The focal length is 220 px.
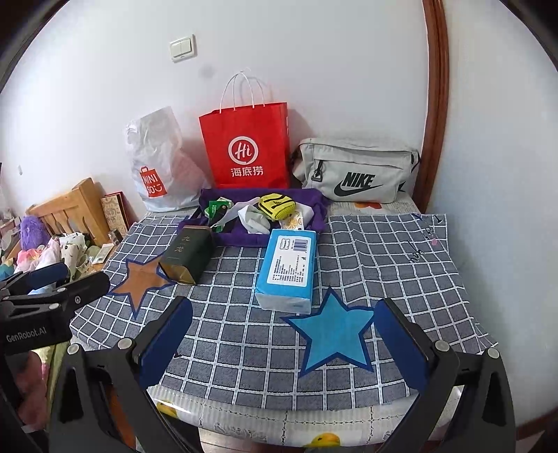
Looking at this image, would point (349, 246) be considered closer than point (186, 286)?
No

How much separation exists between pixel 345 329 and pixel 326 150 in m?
0.45

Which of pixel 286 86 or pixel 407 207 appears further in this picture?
pixel 407 207

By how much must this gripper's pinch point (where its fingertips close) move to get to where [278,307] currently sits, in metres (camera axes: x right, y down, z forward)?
(-0.010, 0.082, 0.220)

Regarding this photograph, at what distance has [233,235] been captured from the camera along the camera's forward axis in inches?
18.45

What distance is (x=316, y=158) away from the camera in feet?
1.85

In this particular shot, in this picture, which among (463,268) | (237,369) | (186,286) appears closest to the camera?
(237,369)

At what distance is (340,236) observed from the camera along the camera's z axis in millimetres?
494

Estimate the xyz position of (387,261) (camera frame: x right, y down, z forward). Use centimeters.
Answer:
(22.2, 5.1, 42.1)

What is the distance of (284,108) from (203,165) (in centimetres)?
36.0

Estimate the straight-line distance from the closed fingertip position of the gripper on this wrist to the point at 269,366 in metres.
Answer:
0.23

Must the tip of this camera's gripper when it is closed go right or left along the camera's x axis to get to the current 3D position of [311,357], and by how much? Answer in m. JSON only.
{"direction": "right", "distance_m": 0.042}

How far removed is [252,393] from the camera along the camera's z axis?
24.9 centimetres

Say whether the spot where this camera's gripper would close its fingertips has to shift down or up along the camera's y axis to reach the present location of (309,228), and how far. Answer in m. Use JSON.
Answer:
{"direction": "up", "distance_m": 0.056}

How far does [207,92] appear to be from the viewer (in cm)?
53.8

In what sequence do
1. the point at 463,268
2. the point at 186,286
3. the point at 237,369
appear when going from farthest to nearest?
the point at 463,268 → the point at 186,286 → the point at 237,369

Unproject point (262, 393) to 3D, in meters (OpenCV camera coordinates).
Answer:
(-0.031, 0.225, 0.250)

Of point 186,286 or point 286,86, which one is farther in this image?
point 286,86

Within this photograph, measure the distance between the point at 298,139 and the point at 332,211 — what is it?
26.6cm

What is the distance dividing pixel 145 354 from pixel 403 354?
10.7 centimetres

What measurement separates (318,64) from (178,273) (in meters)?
0.67

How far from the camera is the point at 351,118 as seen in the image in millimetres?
578

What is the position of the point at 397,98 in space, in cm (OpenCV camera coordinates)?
(36.5, -44.3, 51.0)

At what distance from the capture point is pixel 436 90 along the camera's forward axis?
42.9 centimetres

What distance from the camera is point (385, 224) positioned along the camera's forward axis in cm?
51.9

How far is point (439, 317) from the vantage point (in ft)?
0.99

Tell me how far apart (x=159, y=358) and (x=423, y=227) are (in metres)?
0.61
